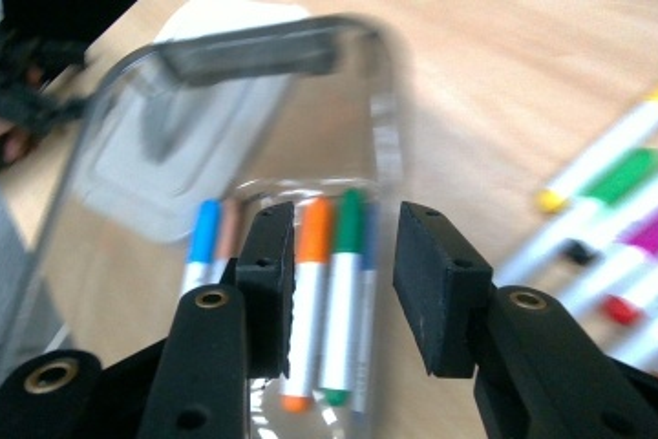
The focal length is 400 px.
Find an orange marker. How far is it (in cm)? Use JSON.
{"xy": [313, 244], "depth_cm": 25.9}
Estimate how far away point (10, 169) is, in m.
0.42
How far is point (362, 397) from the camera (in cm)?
22.8
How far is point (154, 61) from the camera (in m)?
0.22
